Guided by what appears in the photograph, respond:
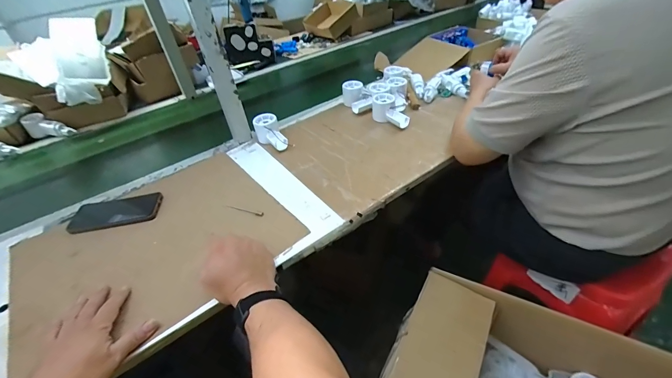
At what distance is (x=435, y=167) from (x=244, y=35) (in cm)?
100.4

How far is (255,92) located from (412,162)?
32.89 inches

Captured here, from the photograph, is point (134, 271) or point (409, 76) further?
point (409, 76)

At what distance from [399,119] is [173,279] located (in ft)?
2.004

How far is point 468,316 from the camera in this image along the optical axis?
0.694m

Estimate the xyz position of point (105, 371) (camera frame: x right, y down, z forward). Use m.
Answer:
(-0.286, 0.227, 0.387)

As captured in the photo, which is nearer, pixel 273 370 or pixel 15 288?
pixel 273 370

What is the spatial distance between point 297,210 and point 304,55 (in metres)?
1.047

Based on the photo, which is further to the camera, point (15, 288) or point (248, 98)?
point (248, 98)

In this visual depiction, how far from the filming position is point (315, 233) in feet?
1.825

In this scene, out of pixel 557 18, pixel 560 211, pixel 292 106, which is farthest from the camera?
pixel 292 106

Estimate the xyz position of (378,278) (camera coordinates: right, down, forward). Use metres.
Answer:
(0.175, 0.365, 1.265)

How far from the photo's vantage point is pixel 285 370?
277mm

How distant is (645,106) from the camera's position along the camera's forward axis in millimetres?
416

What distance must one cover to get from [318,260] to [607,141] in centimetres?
92.0

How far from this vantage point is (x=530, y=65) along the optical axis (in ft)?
1.540

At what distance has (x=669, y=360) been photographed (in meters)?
0.643

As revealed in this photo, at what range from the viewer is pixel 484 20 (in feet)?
4.124

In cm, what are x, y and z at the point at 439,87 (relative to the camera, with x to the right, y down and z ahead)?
(30.6, -30.2, 92.4)

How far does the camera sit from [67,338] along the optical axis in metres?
0.422

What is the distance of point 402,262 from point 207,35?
1041mm

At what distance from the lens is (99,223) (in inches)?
25.63

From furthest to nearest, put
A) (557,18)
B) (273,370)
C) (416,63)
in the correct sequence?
(416,63) → (557,18) → (273,370)
